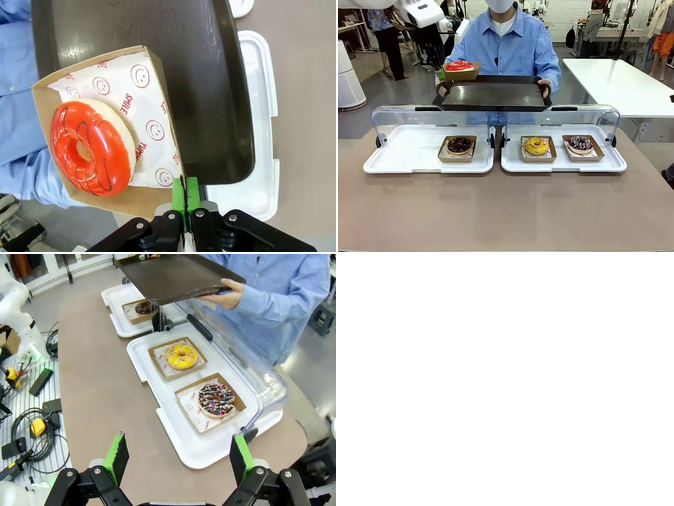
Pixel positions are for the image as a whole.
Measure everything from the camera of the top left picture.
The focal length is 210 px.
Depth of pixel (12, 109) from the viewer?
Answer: It's 0.42 m away.
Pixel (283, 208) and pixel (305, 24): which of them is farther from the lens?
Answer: Pixel (283, 208), it's more distant.
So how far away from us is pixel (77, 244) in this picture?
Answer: It's 2.67 m away.
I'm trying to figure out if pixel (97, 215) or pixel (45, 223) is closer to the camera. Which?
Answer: Pretty sure it's pixel (97, 215).
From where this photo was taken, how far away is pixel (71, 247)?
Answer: Approximately 2.80 m.
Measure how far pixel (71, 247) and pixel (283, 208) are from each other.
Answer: About 3.53 m, straight-line.
